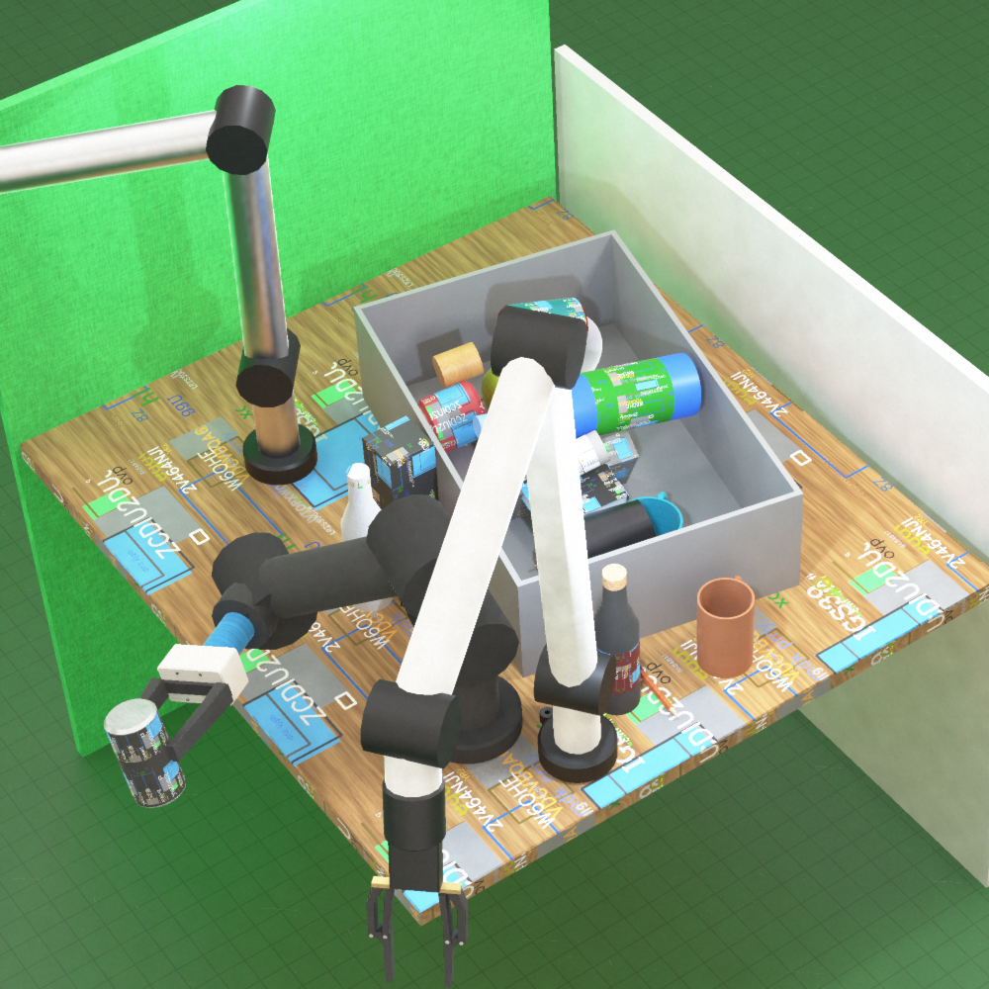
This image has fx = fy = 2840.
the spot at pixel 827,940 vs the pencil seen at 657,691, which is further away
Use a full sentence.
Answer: Checking the spot at pixel 827,940 against the pencil seen at 657,691, the farther from the camera turns out to be the spot at pixel 827,940.
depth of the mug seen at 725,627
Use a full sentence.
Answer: The mug seen at 725,627 has a depth from the camera of 3.60 m.
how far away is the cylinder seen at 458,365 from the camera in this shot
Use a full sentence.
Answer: The z-distance from the camera to the cylinder seen at 458,365 is 3.95 m.
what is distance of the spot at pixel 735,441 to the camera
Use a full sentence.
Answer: The spot at pixel 735,441 is at a depth of 3.83 m.
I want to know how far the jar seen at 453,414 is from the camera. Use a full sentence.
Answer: The jar seen at 453,414 has a depth from the camera of 3.92 m.
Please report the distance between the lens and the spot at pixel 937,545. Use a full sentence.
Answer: From the viewpoint of this photo, the spot at pixel 937,545 is 3.82 m away.
